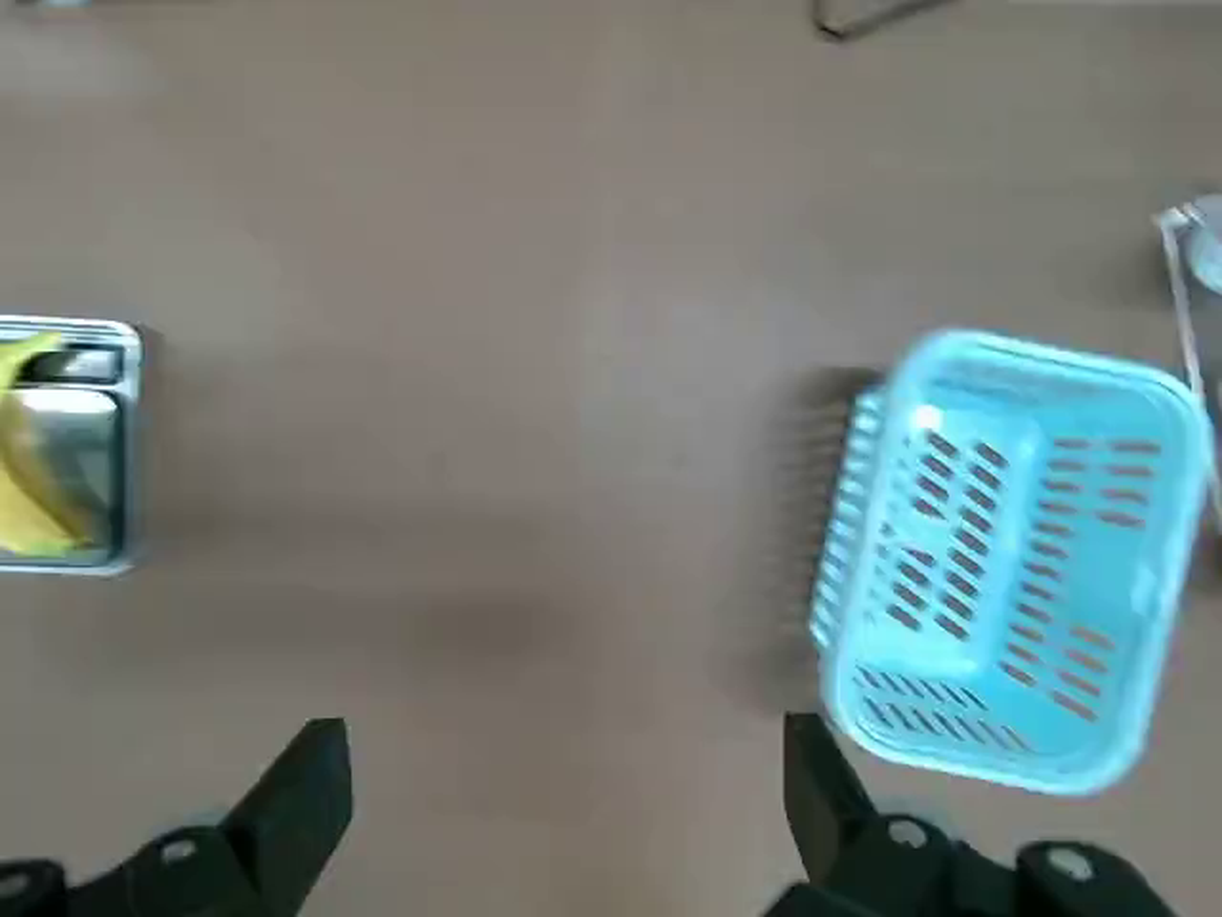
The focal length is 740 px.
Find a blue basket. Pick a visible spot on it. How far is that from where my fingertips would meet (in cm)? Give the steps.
Where the fingertips would meet: at (572, 720), depth ≈ 15.6 cm
Blue basket: at (1020, 491), depth ≈ 60.0 cm
Ahead = object depth - fingertip depth = 60.0 - 15.6 = 44.4 cm
Right of the fingertips ≈ 34.1 cm
Down from the fingertips ≈ -3.0 cm
Straight-line distance = √(ahead² + right² + down²) = √(44.4² + 34.1² + (-3.0)²) = 56.1 cm
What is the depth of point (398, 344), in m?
0.606
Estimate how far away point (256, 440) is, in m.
0.609
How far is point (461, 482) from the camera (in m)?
0.609
